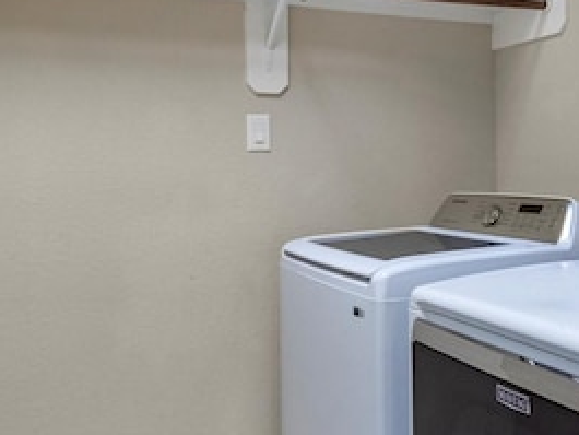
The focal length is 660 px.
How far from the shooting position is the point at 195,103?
195cm

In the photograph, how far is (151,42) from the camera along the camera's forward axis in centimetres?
189

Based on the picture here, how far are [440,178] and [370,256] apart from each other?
827mm

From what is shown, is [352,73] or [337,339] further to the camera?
[352,73]

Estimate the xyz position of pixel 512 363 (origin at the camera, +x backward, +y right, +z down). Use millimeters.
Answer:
(-1018, 344, 221)

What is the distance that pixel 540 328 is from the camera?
3.13 feet

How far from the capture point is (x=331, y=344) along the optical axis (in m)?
1.54

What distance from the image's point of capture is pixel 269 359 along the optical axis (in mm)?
2080

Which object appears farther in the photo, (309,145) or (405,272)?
(309,145)

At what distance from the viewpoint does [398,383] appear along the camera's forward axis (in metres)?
1.35

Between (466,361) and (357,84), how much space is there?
121 centimetres

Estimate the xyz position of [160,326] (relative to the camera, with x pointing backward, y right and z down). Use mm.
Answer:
(-1977, -367, 307)

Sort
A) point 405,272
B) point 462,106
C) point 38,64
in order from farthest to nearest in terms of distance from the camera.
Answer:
point 462,106, point 38,64, point 405,272

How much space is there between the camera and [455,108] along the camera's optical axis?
224 cm

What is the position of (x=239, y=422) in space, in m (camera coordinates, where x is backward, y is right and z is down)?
(-2.08, -0.14, 0.61)

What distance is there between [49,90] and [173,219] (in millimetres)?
495

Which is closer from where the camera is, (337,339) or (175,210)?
(337,339)

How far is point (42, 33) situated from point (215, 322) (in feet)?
3.13

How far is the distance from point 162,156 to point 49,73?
0.38 meters

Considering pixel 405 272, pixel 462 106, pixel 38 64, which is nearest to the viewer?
pixel 405 272

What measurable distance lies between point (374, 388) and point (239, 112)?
97 cm

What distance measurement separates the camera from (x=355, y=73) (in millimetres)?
2112

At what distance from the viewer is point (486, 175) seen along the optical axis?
7.52 feet
